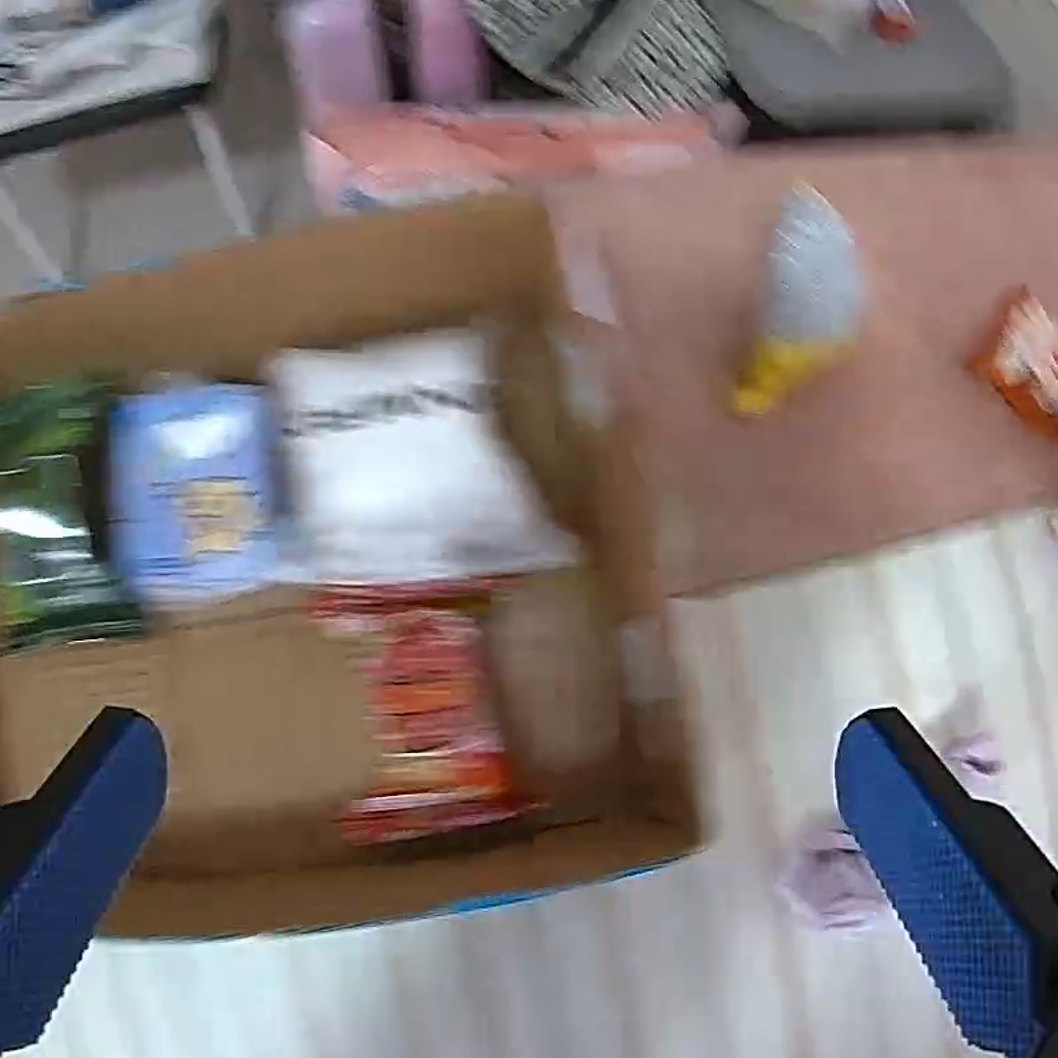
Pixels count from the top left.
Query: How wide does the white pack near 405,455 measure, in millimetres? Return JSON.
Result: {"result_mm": 93}
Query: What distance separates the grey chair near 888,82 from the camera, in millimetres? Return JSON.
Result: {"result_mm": 813}
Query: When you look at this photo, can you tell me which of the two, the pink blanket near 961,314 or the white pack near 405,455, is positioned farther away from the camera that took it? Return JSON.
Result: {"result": "pink blanket"}
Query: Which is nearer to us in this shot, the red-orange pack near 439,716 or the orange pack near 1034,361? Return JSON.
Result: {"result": "red-orange pack"}
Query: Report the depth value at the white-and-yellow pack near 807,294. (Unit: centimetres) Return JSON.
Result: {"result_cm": 37.5}
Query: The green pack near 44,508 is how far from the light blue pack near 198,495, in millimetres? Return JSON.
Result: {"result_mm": 73}
